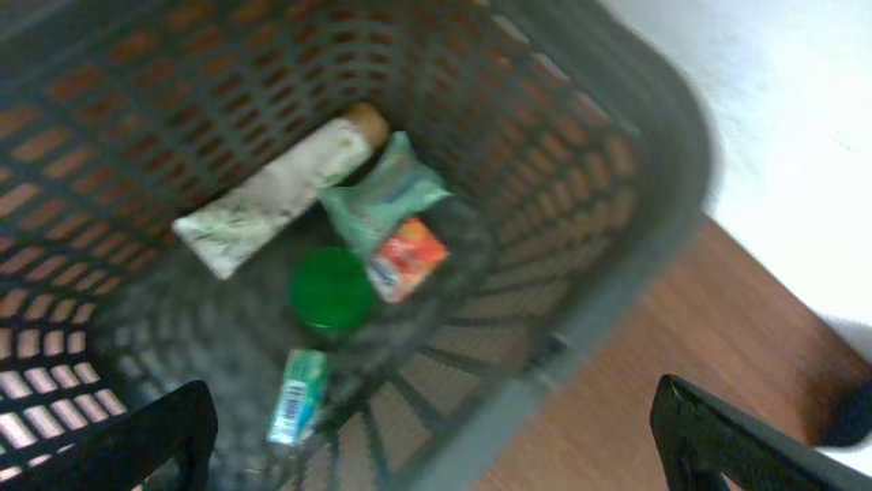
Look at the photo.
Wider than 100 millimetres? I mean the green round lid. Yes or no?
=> no
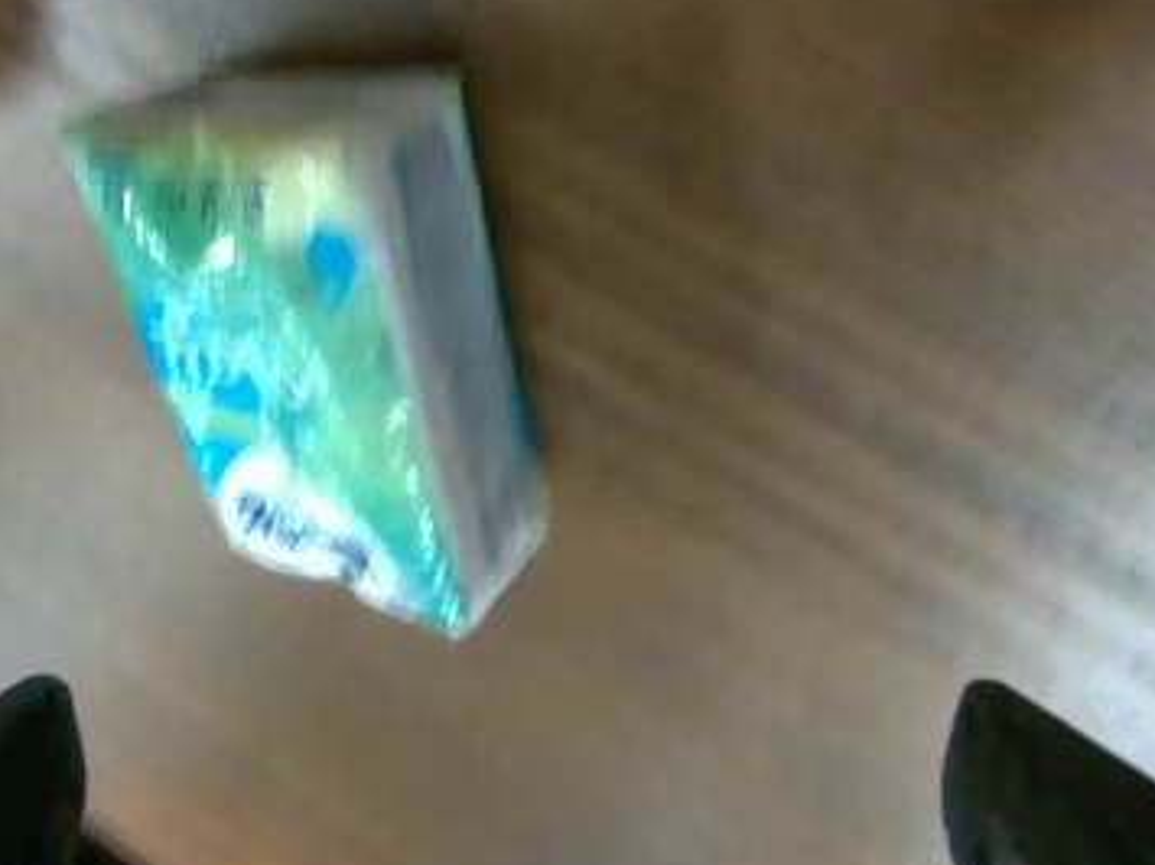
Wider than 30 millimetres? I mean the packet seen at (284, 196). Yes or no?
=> yes
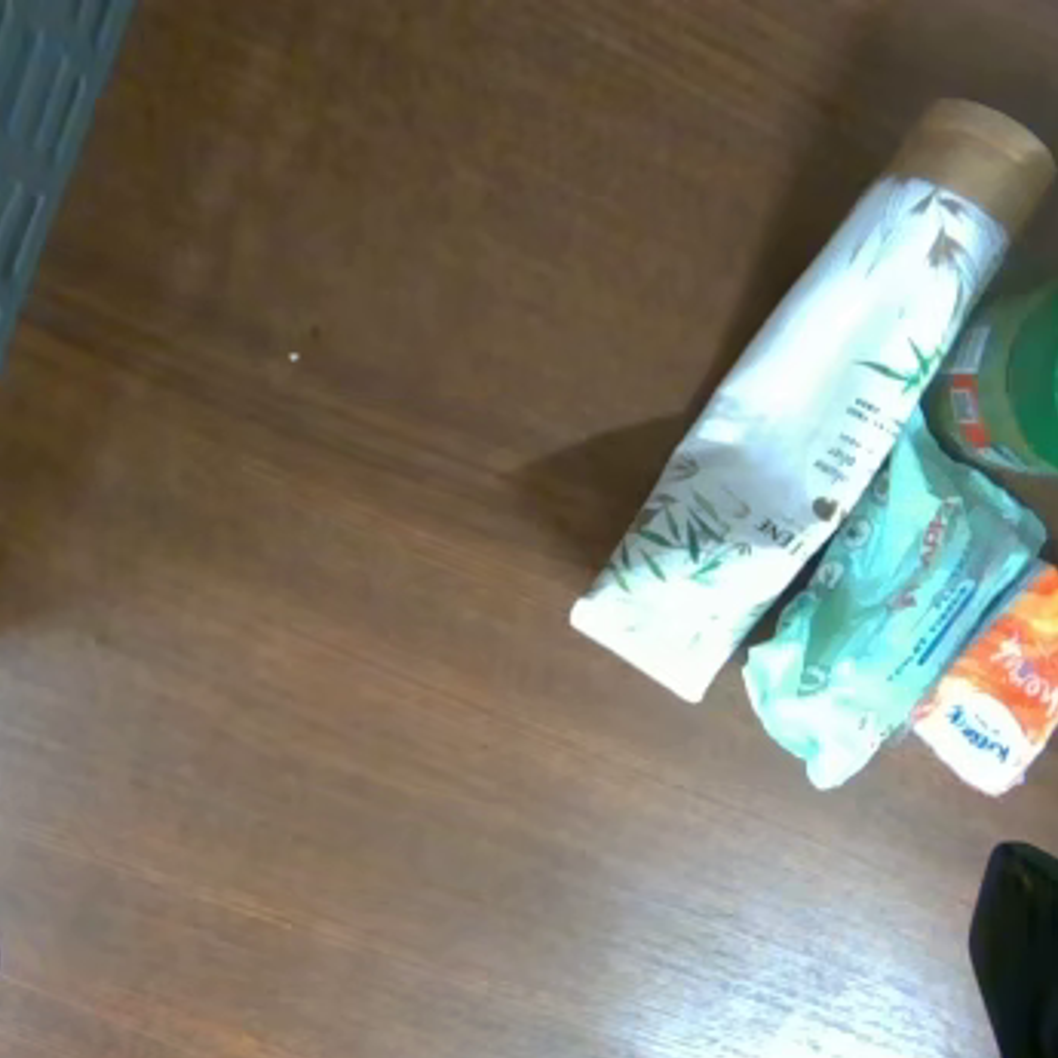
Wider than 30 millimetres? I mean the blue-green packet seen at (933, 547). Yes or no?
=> yes
